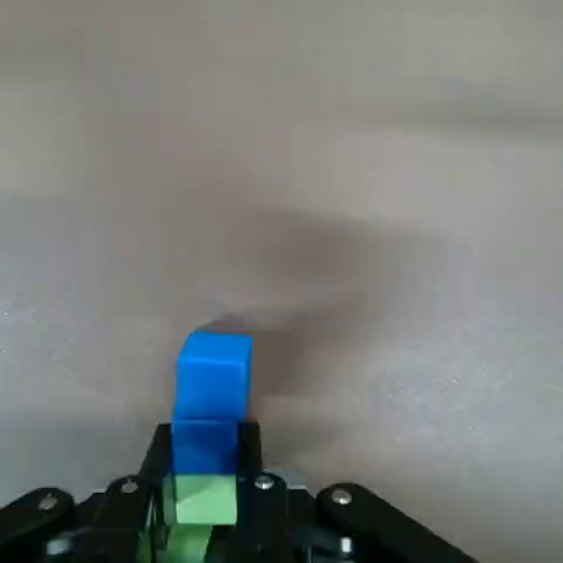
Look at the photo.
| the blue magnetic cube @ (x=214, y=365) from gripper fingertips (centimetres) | 4 |
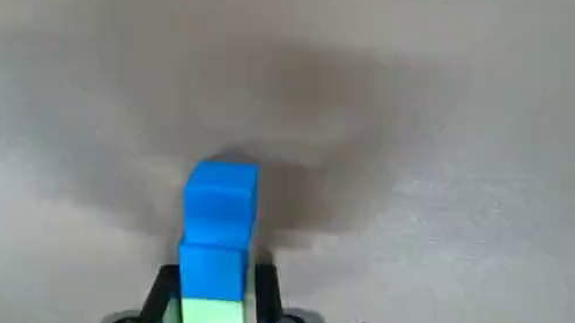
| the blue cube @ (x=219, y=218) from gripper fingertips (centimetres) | 4 |
